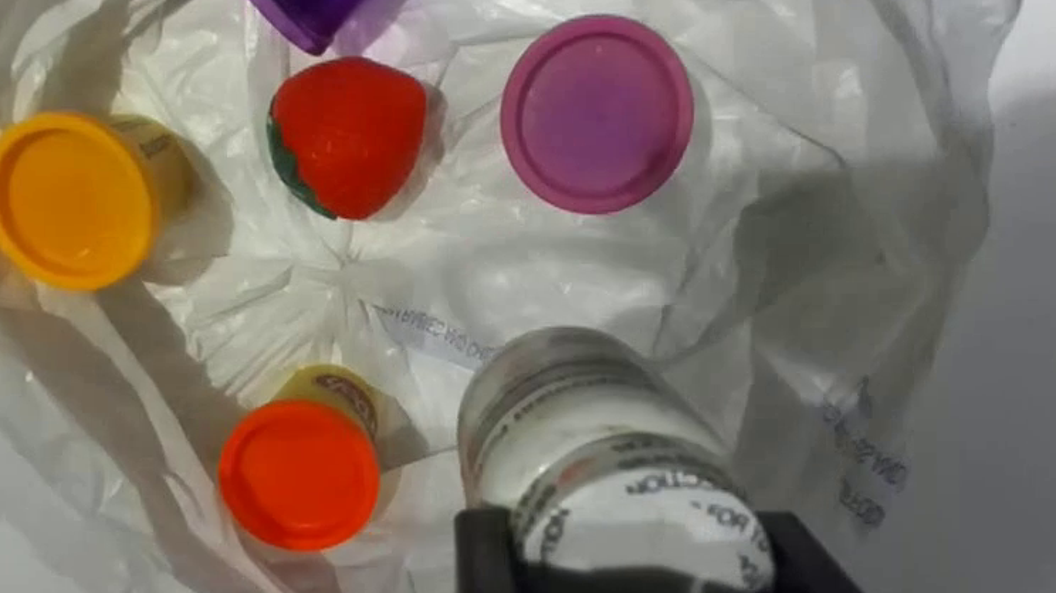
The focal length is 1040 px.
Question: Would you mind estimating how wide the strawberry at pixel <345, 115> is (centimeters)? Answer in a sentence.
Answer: Width-wise, the strawberry at pixel <345, 115> comes in at 4.5cm.

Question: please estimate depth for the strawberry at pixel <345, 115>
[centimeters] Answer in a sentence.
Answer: The camera is separated from the strawberry at pixel <345, 115> by 29.8cm.

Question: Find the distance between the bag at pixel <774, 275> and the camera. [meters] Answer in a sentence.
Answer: The camera is separated from the bag at pixel <774, 275> by 0.332m.

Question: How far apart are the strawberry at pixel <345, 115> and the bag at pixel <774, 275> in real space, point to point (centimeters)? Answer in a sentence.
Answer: The actual distance between the strawberry at pixel <345, 115> and the bag at pixel <774, 275> is close to 14.4cm.

